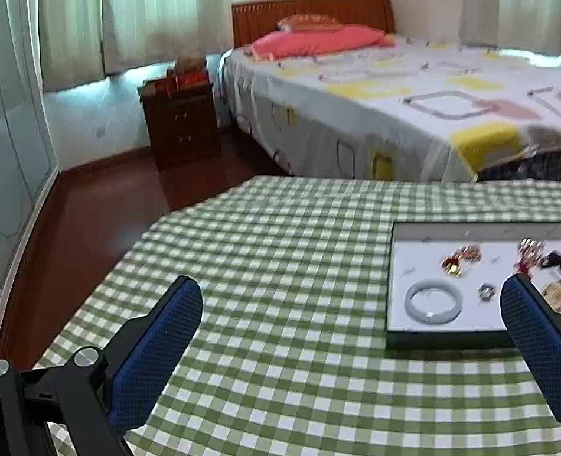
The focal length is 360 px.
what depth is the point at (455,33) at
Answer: about 2.00 m
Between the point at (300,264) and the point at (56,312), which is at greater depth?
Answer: the point at (56,312)
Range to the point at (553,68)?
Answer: about 1.26 m
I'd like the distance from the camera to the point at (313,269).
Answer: about 0.48 m
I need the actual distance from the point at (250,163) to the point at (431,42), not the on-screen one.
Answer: about 1.59 m
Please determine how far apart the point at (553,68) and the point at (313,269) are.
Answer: about 1.68 m
